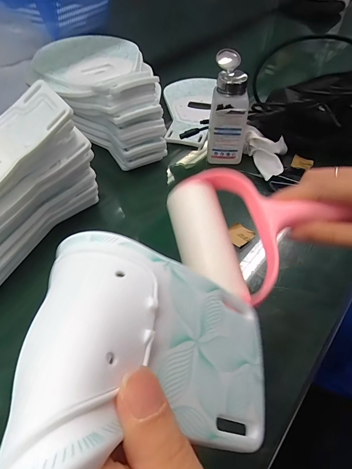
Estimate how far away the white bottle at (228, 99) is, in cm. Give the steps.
Edges: (235, 50), (222, 164)
True size ≈ 17.0 cm
Apparent size = √((235 - 222)² + (164 - 50)²) = 115 px
Focal length ≈ 300 px
Depth = focal length × true size / apparent size = 300 × 17.0 / 115 = 44.3 cm
